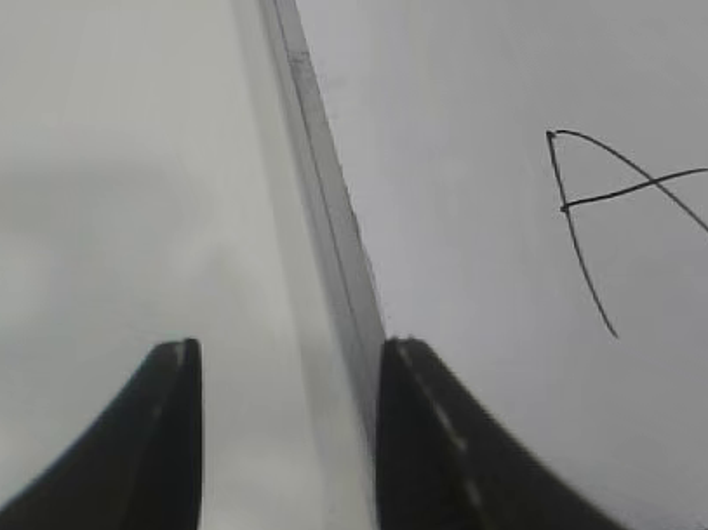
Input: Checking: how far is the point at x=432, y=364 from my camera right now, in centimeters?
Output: 11.1
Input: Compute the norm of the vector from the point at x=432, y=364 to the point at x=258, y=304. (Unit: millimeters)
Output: 261
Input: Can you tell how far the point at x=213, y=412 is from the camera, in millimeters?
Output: 342
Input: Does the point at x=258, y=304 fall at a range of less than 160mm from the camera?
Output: No
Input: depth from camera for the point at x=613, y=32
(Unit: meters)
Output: 0.433
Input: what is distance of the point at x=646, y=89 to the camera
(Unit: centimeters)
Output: 41.4
